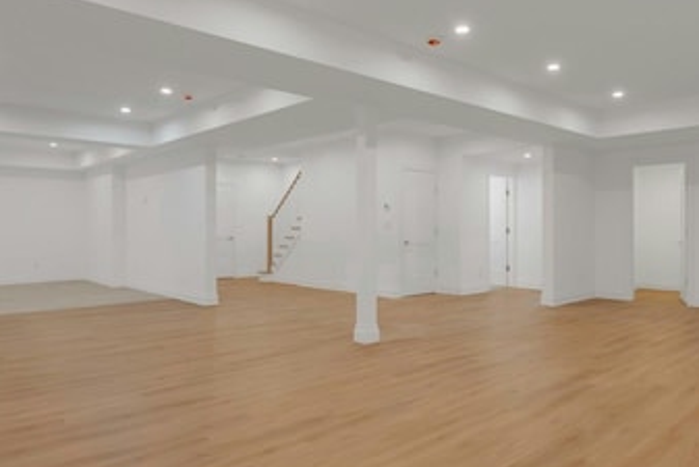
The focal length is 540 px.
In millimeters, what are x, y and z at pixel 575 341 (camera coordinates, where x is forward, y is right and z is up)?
(5983, 2597, -1229)

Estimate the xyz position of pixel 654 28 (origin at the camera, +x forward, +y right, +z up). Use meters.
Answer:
(4.70, 2.77, 1.86)

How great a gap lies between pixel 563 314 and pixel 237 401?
5530 millimetres

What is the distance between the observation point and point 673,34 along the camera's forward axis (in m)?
4.83

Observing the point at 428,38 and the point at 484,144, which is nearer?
the point at 428,38

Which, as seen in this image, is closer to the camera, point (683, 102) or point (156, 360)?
point (156, 360)

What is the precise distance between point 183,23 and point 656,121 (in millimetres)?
6569

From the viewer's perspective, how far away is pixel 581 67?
5.92m

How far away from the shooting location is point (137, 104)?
27.4ft

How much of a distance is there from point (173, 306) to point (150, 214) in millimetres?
2735

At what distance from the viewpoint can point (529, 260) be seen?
1144 centimetres

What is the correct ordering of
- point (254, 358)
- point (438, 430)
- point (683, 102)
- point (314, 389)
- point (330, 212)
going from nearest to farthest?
1. point (438, 430)
2. point (314, 389)
3. point (254, 358)
4. point (683, 102)
5. point (330, 212)

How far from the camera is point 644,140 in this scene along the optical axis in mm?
8194

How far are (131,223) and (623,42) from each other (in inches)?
415

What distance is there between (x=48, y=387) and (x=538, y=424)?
155 inches

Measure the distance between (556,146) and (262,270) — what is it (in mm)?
8380

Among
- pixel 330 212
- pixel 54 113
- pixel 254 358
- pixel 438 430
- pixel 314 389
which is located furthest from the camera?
pixel 330 212

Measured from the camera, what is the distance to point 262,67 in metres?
4.80

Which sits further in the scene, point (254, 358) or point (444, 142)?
point (444, 142)

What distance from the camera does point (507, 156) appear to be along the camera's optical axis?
1086cm

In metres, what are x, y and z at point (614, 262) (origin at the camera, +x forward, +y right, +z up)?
(9.44, 4.83, -0.53)

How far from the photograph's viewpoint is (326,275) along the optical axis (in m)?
11.4

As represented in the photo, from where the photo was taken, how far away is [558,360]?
5.15 m
